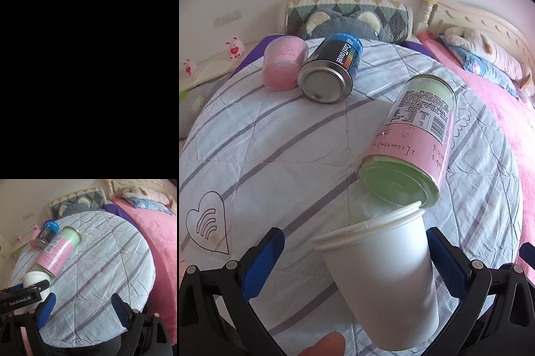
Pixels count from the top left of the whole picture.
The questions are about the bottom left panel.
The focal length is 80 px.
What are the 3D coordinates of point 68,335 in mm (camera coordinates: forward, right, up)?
(123, -38, -134)

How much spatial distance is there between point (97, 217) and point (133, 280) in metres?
0.286

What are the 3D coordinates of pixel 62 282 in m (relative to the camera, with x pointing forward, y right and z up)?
(0.191, -0.061, -0.035)

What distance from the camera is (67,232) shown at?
0.196 meters

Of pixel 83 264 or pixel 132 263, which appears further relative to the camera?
pixel 83 264

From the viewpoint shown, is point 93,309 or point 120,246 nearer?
point 93,309

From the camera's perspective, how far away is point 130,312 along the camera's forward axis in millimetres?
68

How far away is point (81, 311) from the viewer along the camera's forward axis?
5.67 inches

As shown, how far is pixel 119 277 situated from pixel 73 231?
0.158 metres

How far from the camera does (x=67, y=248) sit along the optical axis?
0.634ft

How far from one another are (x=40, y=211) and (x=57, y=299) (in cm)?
138.1

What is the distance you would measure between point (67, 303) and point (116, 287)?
0.344 ft

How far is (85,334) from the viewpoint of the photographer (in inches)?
4.72

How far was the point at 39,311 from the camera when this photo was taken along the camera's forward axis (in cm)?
6.5

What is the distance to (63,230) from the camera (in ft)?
0.662

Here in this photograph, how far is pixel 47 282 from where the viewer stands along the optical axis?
0.154m

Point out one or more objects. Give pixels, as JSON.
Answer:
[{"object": "pink blanket", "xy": [166, 260]}]

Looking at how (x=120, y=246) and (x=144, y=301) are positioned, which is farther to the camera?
(x=120, y=246)
